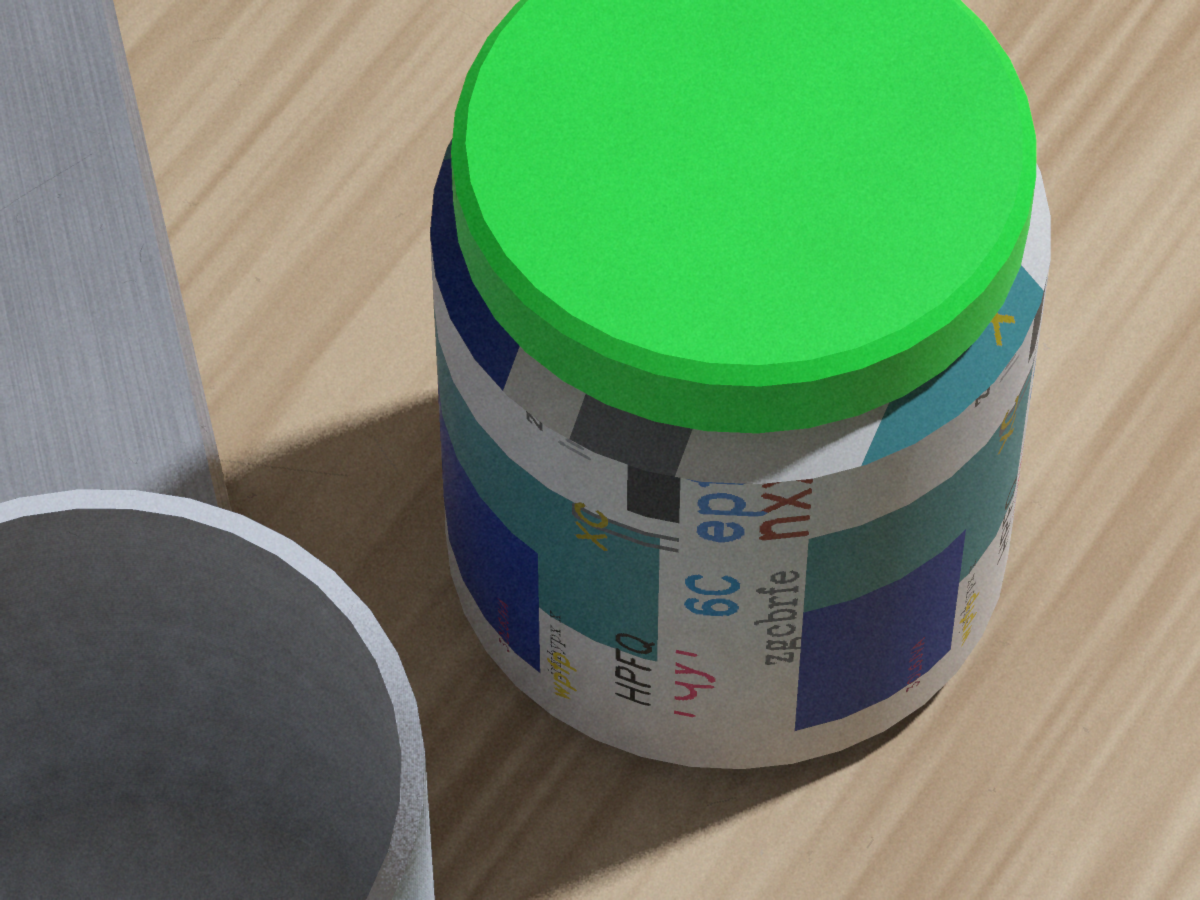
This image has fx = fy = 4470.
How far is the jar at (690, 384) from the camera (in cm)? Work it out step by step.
Physical span ≈ 8.3 cm
Opposite edges: (438, 384), (1032, 384)
Span in pixels = 1032 - 438 = 594 px
Depth = focal length · physical span / span in pixels = 4470 · 8.3 / 594 = 62.5 cm
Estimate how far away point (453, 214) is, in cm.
61.5
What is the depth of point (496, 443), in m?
0.62
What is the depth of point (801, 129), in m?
0.60
